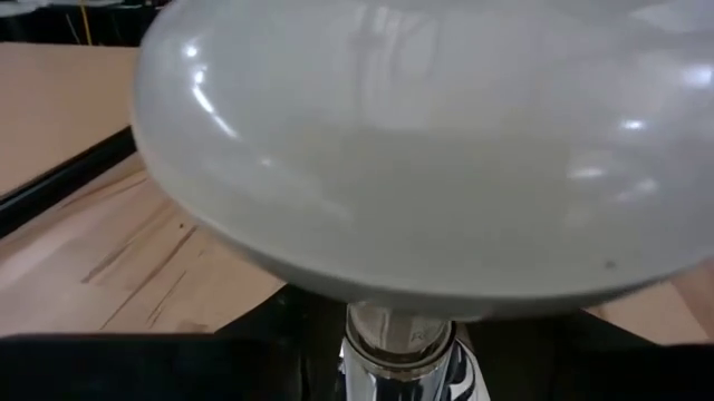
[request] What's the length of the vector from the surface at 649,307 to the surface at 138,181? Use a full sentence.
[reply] Measured point to point, the surface at 649,307 and the surface at 138,181 are 42.1 centimeters apart.
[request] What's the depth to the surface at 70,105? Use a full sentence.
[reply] The surface at 70,105 appears at a camera distance of 52.3 centimeters.
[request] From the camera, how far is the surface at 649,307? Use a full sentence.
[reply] The surface at 649,307 appears at a camera distance of 22.0 centimeters.
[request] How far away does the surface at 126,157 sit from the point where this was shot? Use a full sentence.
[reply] Looking through the camera, the surface at 126,157 is about 38.5 centimeters away.
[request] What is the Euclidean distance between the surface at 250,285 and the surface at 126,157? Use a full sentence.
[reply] From the surface at 250,285 to the surface at 126,157 it is 25.3 centimeters.
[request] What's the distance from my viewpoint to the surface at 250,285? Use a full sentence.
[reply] The camera sees the surface at 250,285 at a depth of 23.9 centimeters.
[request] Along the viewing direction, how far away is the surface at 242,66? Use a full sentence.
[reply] The distance from the camera to the surface at 242,66 is 6.9 centimeters.
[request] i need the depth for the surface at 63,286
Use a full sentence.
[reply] Relative to the camera, the surface at 63,286 sits at a depth of 23.8 centimeters.
